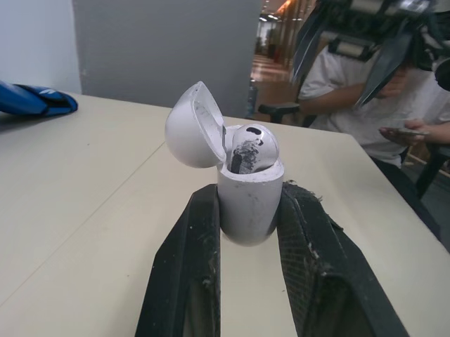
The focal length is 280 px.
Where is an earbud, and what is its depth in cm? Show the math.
Pixel: (255, 151)
Endpoints: (254, 124), (254, 172)
Size in pixels = 172 - 124 = 48 px
Real size ≈ 1.4 cm
Distance = focal length * real size / size in pixels = 280 * 1.4 / 48 = 8.2 cm
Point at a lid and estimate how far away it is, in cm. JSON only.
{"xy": [194, 123], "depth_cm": 7.1}
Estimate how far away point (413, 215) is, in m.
0.358
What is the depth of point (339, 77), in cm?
89.2
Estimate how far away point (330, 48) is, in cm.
21.0
